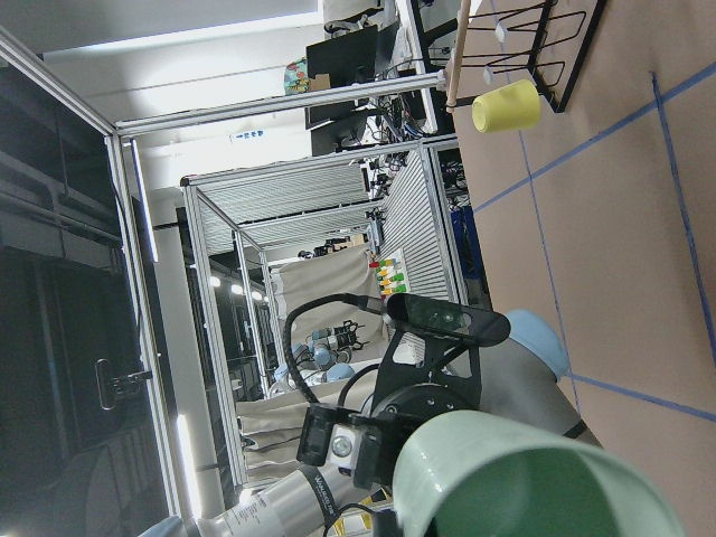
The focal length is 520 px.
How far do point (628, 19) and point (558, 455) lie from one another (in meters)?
0.65

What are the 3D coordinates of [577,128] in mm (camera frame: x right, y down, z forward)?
(351, -223, 831)

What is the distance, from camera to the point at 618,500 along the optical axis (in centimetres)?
21.2

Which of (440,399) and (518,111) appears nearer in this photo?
(440,399)

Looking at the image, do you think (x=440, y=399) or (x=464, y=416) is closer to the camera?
(x=464, y=416)

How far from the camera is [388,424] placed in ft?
0.91

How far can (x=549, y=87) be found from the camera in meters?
0.89

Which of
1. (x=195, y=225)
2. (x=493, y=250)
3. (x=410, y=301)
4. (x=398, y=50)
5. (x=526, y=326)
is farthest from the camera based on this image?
(x=398, y=50)

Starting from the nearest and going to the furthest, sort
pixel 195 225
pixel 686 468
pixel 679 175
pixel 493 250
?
pixel 679 175 < pixel 686 468 < pixel 493 250 < pixel 195 225

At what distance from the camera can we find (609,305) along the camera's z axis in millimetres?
840

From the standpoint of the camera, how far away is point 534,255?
109.5 centimetres

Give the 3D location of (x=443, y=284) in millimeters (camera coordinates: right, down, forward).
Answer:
(351, 74, 2156)

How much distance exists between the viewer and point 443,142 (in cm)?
207.7

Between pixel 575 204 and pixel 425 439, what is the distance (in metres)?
0.76

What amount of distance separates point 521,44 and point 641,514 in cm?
93.2

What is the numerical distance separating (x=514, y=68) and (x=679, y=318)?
58.0cm

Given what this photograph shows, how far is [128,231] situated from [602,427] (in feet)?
3.81

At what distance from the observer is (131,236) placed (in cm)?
131.6

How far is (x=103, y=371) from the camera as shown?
127.4 cm

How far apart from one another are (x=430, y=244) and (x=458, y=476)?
2071 mm

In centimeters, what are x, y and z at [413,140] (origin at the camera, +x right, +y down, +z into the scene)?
(22.2, -52.2, 213.2)

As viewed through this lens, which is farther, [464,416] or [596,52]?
[596,52]

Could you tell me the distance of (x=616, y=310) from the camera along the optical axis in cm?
82.0
